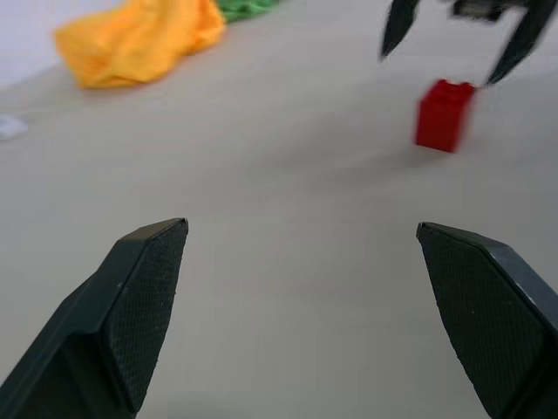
**Let me check the distance from the spot at (105,42) to the spot at (124,239).
a. 533 mm b. 1052 mm c. 2076 mm d. 4096 mm**
a

**what is distance of the spot at (197,51) to the camera
a. 1947 mm b. 846 mm c. 1283 mm d. 558 mm**
d

**Range to the spot at (148,265)?
a. 73 mm b. 34 mm**
a

